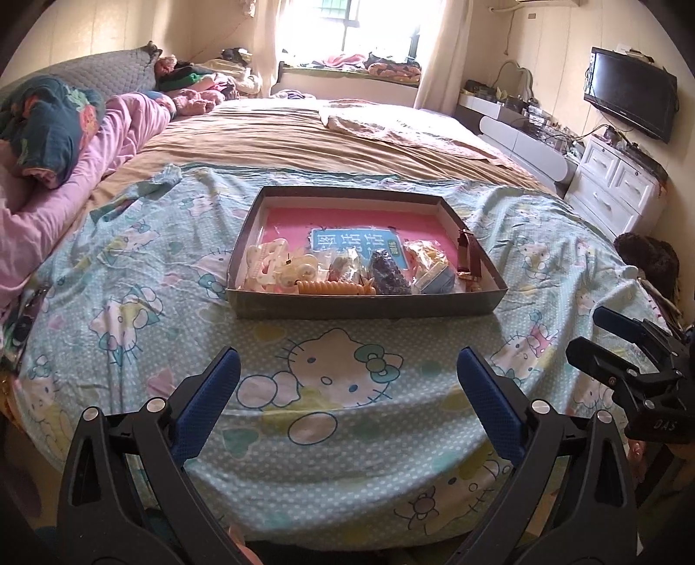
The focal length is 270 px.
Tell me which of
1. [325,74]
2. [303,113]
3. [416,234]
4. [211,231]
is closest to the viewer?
[211,231]

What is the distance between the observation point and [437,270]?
0.924 ft

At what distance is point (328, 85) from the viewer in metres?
2.25

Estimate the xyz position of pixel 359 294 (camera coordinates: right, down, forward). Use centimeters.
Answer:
(1.2, 1.5, 25.3)

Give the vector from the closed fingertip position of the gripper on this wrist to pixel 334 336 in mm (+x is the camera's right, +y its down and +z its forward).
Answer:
(-12, 21, 117)

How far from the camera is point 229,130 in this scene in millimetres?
790

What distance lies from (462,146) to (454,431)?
1030 mm

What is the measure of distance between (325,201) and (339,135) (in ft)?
1.57

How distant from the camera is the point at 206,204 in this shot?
1.336 ft

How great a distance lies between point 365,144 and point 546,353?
28.08 inches

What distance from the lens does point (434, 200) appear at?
1.415 ft

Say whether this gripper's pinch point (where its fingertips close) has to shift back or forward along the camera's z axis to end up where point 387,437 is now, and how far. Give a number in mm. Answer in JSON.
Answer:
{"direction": "forward", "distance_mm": 49}

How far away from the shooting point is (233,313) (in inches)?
9.98

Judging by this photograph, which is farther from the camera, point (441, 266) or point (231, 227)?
point (231, 227)

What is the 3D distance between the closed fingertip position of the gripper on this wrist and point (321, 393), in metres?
0.10

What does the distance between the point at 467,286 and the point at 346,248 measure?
0.522 ft

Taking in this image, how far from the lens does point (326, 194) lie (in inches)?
16.07

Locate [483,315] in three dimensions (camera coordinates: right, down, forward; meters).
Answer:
(0.164, 0.045, 0.290)

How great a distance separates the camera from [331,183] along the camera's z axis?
49.8cm

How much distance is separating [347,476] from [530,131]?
2556 millimetres

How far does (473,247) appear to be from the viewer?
31.4 cm

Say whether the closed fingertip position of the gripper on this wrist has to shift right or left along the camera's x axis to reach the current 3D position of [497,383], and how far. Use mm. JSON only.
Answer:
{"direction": "right", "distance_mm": 53}

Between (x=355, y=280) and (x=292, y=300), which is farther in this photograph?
(x=355, y=280)

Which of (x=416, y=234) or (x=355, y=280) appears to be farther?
(x=416, y=234)

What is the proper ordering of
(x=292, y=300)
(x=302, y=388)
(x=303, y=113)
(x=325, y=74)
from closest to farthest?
(x=302, y=388) < (x=292, y=300) < (x=303, y=113) < (x=325, y=74)

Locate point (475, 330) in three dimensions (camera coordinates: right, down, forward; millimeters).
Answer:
(144, 59, 271)

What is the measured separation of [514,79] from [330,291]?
121.73 inches
